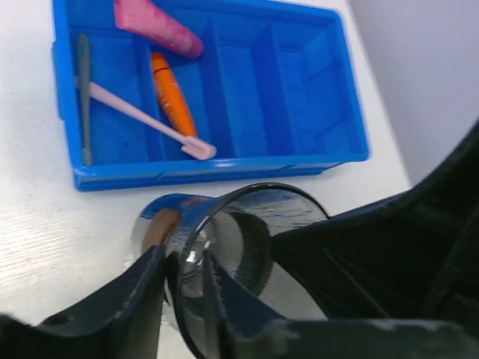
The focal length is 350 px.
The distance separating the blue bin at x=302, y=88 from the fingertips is 0.437 metres.
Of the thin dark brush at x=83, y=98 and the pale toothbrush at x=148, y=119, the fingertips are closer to the pale toothbrush.
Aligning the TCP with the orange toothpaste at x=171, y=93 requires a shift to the left.
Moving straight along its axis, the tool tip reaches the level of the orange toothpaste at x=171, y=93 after 0.274 metres.
